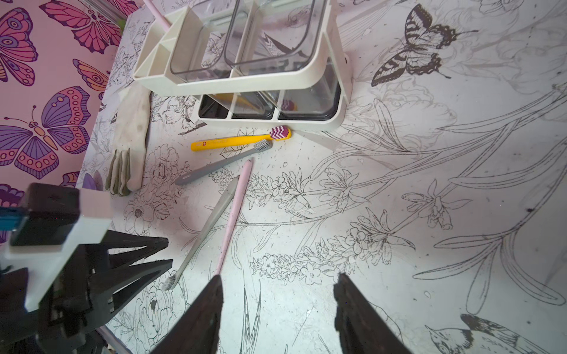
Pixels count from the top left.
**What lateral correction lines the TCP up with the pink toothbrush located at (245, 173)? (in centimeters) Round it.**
Left by 5 centimeters.

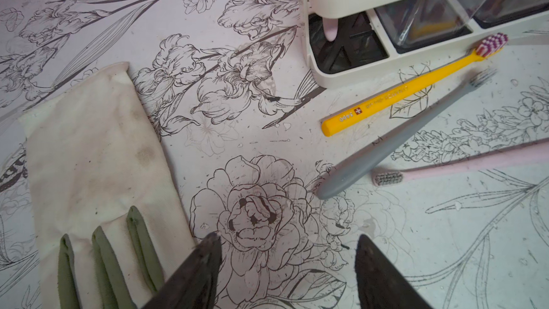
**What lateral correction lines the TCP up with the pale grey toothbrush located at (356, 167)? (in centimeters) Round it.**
Right by 6 centimeters.

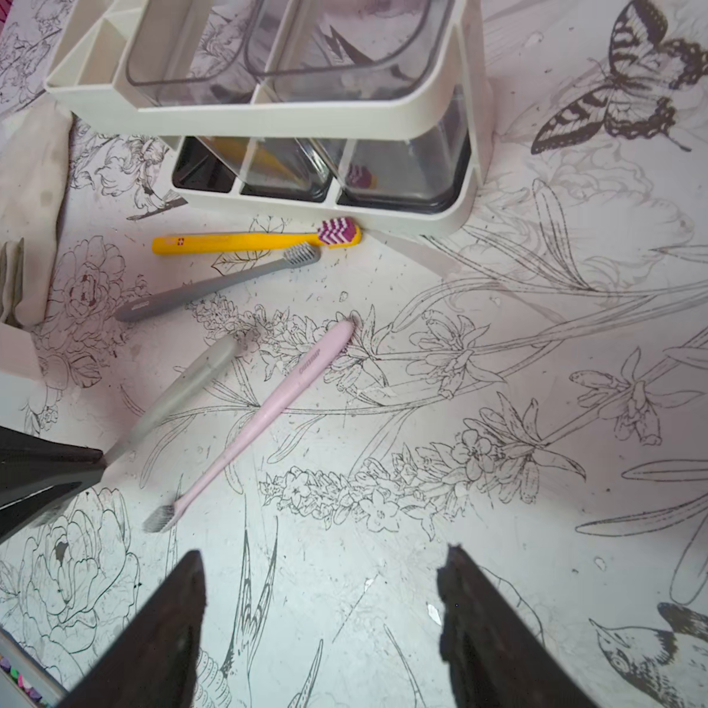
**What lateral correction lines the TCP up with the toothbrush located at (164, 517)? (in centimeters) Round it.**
Left by 11 centimeters.

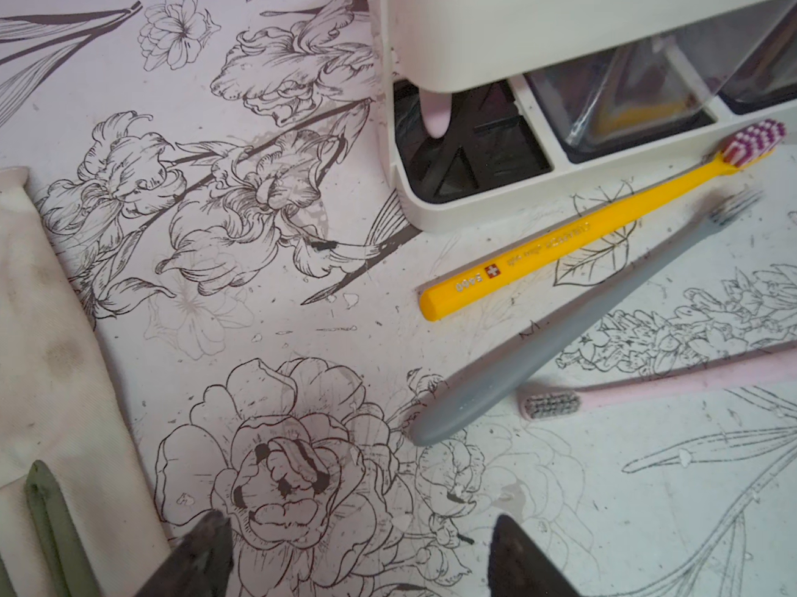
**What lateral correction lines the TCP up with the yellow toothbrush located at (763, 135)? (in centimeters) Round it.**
Right by 18 centimeters.

